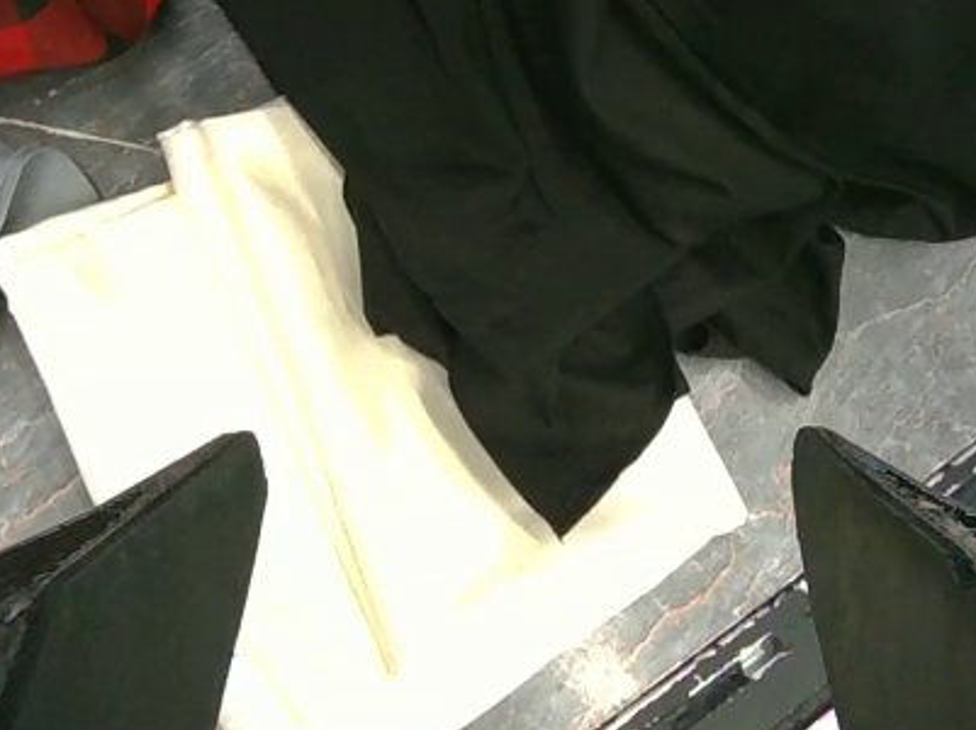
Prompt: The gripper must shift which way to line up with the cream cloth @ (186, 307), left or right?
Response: Left.

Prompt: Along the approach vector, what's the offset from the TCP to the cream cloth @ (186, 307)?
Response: Approximately 6.1 inches.

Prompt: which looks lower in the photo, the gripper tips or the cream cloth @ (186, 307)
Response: The gripper tips.

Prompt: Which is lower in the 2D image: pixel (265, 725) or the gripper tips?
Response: Pixel (265, 725).

